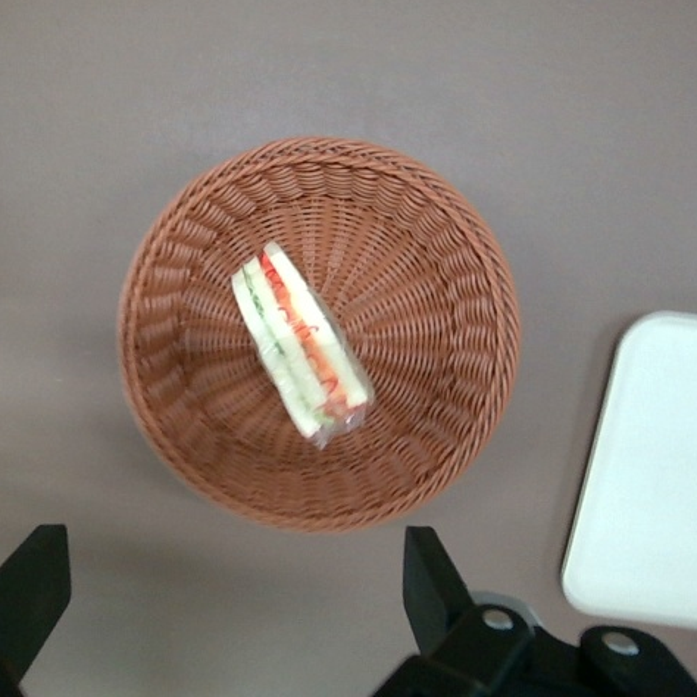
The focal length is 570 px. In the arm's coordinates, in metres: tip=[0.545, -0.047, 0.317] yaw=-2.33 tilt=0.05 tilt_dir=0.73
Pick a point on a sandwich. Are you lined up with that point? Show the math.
Sandwich: at (299, 344)
Going straight down, the gripper lands at: (277, 381)
Offset right in the picture: about 0.013 m
Offset up in the picture: about 0.022 m
Picture right, in the arm's axes = (cos(yaw), sin(yaw)) = (cos(-2.33), sin(-2.33)) = (-0.688, -0.725)
Picture up, in the arm's axes = (-sin(yaw), cos(yaw)) = (0.725, -0.688)
Move = offset right * picture right + offset up * picture up = 0.013 * (-0.688, -0.725) + 0.022 * (0.725, -0.688) = (0.007, -0.025) m
Target = tip + move = (0.545, -0.047) + (0.007, -0.025) = (0.552, -0.072) m
Length of the move = sqrt(0.007^2 + (-0.025)^2) = 0.026 m
Lined up (within 0.02 m)? 0.026 >= 0.02, so no
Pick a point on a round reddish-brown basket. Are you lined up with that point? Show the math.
Round reddish-brown basket: at (441, 256)
Going straight down, the gripper lands at: (277, 381)
Offset right in the picture: about 0.122 m
Offset up in the picture: about 0.078 m
Picture right, in the arm's axes = (cos(yaw), sin(yaw)) = (cos(-2.33), sin(-2.33)) = (-0.688, -0.725)
Picture up, in the arm's axes = (-sin(yaw), cos(yaw)) = (0.725, -0.688)
Move = offset right * picture right + offset up * picture up = 0.122 * (-0.688, -0.725) + 0.078 * (0.725, -0.688) = (-0.027, -0.142) m
Target = tip + move = (0.545, -0.047) + (-0.027, -0.142) = (0.518, -0.189) m
Length of the move = sqrt((-0.027)^2 + (-0.142)^2) = 0.145 m
Lined up (within 0.02 m)? 0.145 >= 0.02, so no
